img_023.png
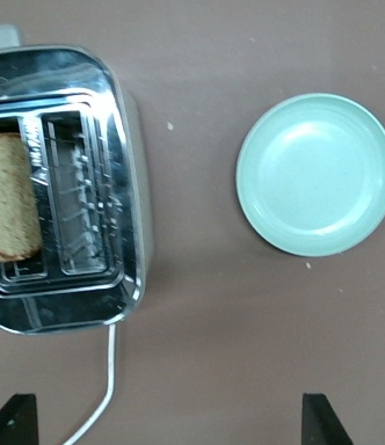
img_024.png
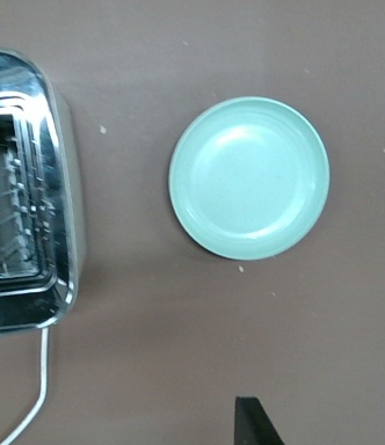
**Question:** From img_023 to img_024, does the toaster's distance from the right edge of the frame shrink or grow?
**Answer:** grow

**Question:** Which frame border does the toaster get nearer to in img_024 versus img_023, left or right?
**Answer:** left

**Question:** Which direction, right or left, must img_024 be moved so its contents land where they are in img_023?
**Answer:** right

